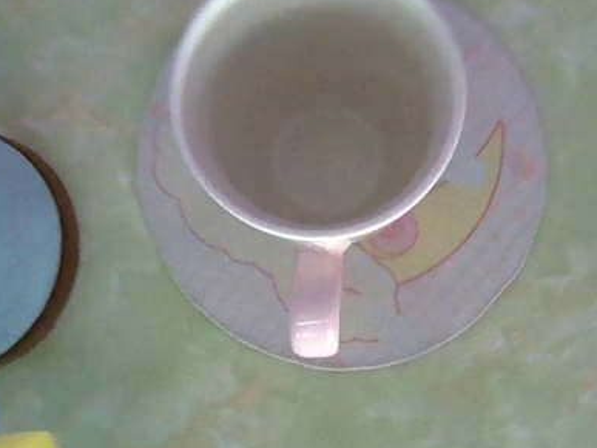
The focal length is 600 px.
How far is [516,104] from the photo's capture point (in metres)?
0.261

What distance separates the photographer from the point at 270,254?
264 mm

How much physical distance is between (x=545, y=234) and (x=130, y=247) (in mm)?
183

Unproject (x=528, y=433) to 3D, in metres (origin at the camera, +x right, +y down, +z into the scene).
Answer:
(0.098, 0.089, 0.250)

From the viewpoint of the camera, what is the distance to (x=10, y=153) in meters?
0.251

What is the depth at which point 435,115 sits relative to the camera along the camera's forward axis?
0.170 metres

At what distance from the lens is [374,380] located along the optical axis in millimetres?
257

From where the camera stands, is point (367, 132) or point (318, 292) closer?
point (318, 292)

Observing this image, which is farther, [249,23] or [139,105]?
[139,105]

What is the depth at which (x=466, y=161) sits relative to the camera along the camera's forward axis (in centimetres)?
26.1

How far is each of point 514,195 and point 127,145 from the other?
174 millimetres

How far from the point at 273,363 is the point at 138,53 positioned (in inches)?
6.04

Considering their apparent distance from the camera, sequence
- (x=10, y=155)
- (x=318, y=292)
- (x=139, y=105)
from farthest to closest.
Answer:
(x=139, y=105), (x=10, y=155), (x=318, y=292)

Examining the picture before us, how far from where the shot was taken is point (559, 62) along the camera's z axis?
264mm

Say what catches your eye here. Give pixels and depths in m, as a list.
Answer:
- round coaster [489, 196]: 0.259 m
- pale pink cup [320, 96]: 0.269 m

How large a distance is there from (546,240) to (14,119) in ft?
0.807

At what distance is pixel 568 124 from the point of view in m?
0.261

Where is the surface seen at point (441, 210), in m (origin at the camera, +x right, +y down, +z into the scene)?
(0.063, -0.006, 0.260)
